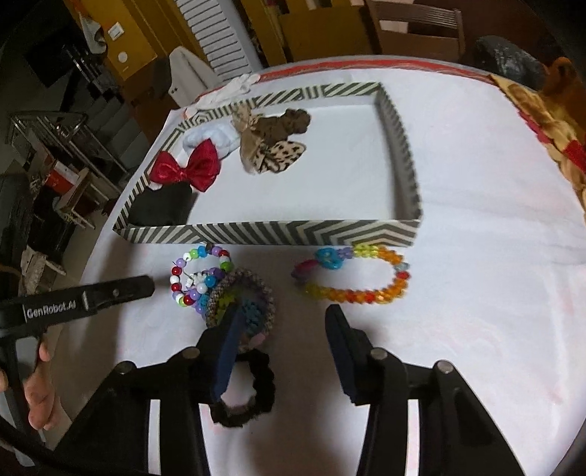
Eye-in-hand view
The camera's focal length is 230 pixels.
(1) farther from camera: the striped tray at (x=276, y=231) or the point at (x=182, y=93)?
Solution: The point at (x=182, y=93) is the more distant one.
(2) farther from camera: the point at (x=159, y=102) or the black scrunchie at (x=246, y=387)?
Solution: The point at (x=159, y=102) is the more distant one.
(3) farther from camera: the point at (x=425, y=235) or the point at (x=280, y=200)?
Solution: The point at (x=280, y=200) is the more distant one.
